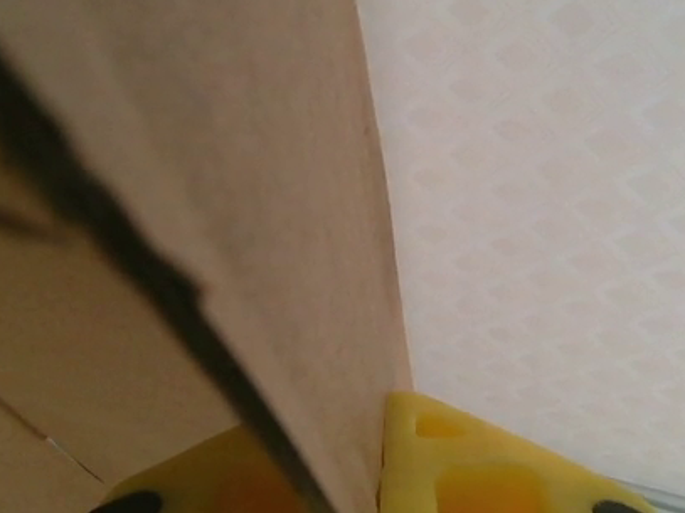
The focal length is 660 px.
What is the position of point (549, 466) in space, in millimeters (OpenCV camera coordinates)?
(22, 23, 71)

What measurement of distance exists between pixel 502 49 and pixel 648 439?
486mm

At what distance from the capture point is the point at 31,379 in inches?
8.89

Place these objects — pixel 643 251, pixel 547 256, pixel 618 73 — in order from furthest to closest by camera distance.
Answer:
pixel 547 256 → pixel 643 251 → pixel 618 73

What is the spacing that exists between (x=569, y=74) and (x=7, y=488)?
407 mm

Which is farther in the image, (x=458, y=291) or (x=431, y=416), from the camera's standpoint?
(x=458, y=291)

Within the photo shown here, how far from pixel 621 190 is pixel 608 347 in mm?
198

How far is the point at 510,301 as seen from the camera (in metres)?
0.64

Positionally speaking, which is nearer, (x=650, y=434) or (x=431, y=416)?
(x=431, y=416)

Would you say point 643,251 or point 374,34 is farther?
point 643,251

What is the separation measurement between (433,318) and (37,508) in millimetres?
503

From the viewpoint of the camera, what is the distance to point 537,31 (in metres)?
0.44

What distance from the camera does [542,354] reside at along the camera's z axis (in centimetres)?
68.0

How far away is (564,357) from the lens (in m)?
0.67

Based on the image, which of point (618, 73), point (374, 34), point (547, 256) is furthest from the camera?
point (547, 256)

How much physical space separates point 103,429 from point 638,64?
38.8 centimetres

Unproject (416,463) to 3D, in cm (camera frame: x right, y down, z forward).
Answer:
(0.8, 2.2, 7.2)

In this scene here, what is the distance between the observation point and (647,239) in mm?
525

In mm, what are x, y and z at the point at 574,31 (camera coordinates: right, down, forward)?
(156, -152, 428)

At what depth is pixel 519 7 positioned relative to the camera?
1.417 feet

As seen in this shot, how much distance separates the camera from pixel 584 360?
661 mm

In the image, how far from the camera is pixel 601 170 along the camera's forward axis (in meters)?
0.50
